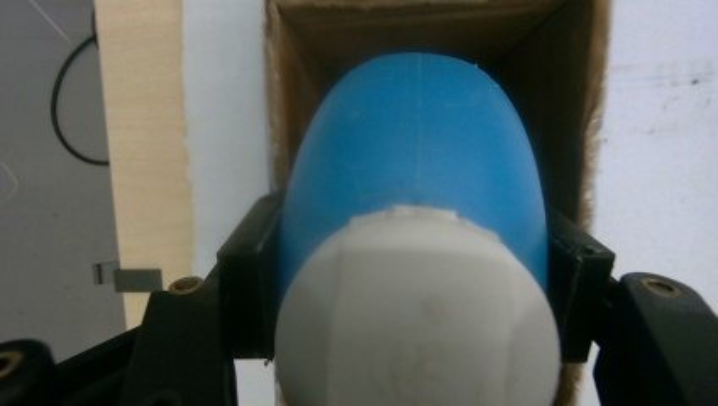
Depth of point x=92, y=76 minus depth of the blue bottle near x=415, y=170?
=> 93cm.
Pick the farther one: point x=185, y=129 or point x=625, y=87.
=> Point x=185, y=129.
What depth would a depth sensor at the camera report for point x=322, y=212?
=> 7cm.
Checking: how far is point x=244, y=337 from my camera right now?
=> 8cm.
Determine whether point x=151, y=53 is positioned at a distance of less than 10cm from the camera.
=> Nope.
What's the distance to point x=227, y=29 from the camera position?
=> 28cm.
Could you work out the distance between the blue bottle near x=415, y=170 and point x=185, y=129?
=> 28cm.
